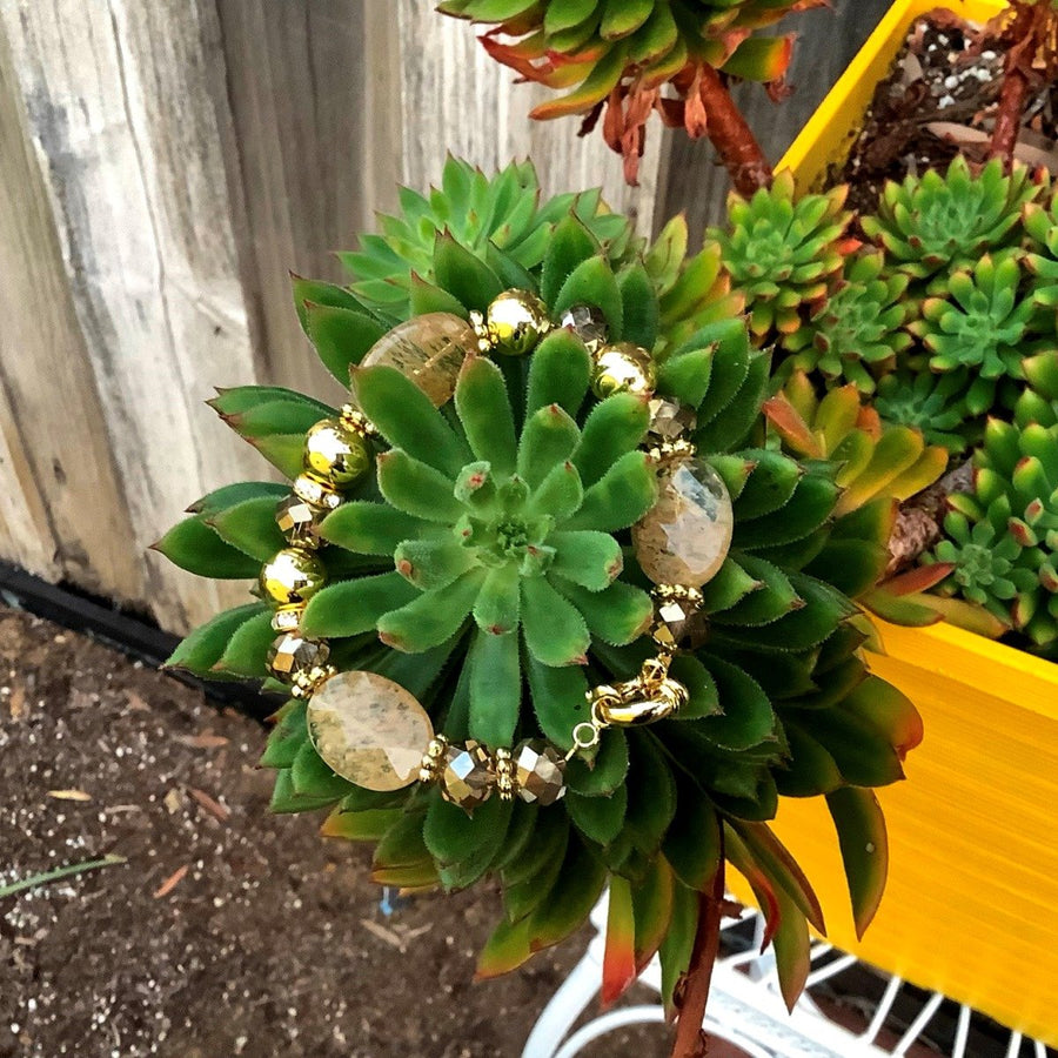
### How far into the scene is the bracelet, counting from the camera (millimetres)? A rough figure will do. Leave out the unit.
237

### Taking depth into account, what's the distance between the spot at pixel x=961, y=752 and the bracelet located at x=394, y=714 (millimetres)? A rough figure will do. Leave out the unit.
105

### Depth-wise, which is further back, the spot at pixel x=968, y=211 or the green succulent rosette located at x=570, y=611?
spot at pixel x=968, y=211

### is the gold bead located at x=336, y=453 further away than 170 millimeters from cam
yes

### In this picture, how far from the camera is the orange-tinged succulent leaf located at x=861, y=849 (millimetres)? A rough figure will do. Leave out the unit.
269

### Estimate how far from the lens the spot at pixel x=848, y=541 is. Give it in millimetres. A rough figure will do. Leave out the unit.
266

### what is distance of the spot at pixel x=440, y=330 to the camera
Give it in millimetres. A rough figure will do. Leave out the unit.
250

